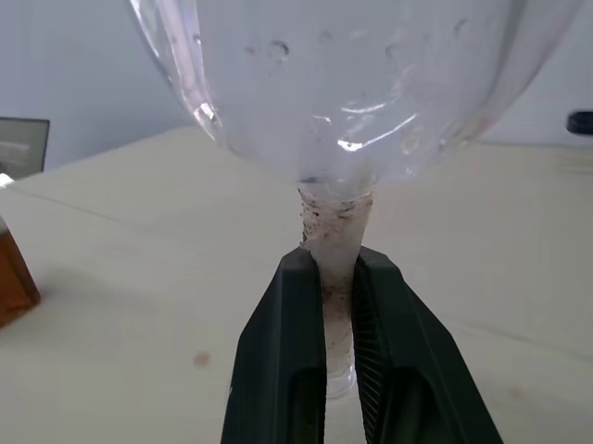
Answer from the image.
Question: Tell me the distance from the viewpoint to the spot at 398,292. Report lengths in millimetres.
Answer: 73

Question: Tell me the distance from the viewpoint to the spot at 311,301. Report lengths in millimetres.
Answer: 70

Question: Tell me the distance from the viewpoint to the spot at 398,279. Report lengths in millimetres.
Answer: 77

